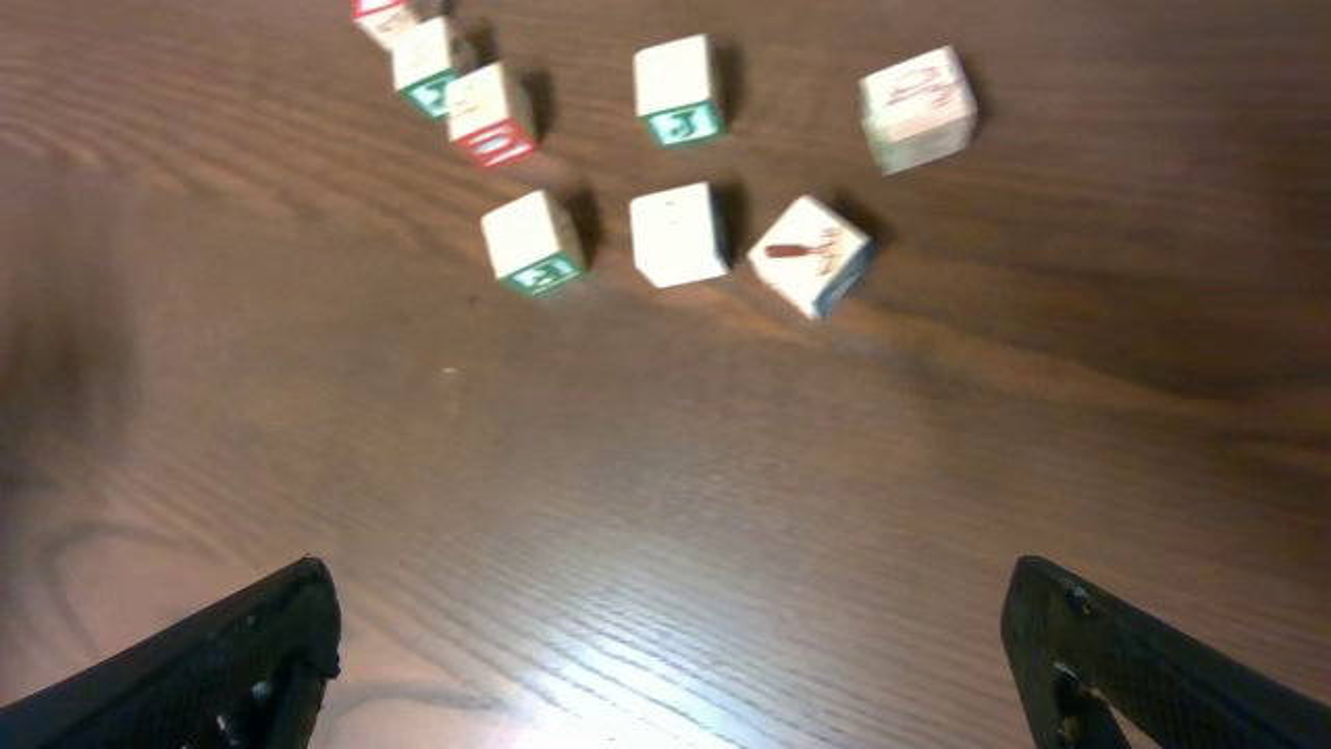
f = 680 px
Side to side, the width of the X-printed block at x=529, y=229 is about 3.7 centimeters.
